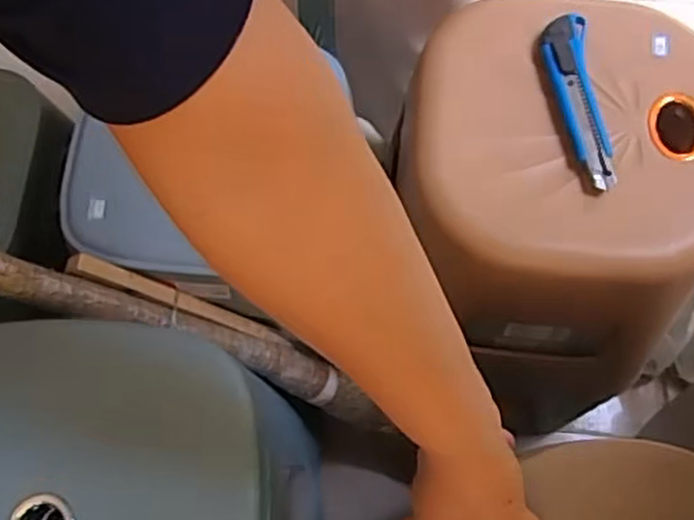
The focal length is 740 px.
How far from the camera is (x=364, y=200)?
0.313 metres

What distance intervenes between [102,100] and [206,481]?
545mm

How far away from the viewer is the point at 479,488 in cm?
41.5

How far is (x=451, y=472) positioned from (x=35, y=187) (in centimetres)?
59.7

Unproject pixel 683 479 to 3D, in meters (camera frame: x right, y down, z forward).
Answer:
(0.218, 0.142, 0.479)

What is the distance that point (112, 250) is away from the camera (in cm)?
68.8

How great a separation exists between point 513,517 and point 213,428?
0.384 meters

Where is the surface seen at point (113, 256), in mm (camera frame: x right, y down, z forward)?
(-216, -3, 685)

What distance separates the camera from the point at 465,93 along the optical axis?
62.7 cm

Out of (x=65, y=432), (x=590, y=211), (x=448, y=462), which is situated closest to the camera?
(x=448, y=462)

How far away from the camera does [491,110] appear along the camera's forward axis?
2.039ft

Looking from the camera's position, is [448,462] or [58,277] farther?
[58,277]

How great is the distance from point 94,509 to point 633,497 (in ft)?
1.499

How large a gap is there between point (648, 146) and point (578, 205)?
8.7cm

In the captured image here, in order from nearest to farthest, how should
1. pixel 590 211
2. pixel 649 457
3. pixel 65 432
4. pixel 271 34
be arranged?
1. pixel 271 34
2. pixel 649 457
3. pixel 590 211
4. pixel 65 432

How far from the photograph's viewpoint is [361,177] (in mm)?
311

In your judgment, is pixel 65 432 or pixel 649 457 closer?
pixel 649 457

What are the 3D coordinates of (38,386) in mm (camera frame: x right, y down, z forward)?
(-267, 109, 640)

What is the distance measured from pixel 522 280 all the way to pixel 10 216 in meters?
0.535

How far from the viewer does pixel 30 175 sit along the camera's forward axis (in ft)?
2.646

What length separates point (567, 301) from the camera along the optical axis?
0.640 m

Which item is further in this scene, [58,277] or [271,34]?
[58,277]

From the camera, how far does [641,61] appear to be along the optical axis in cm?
63.2
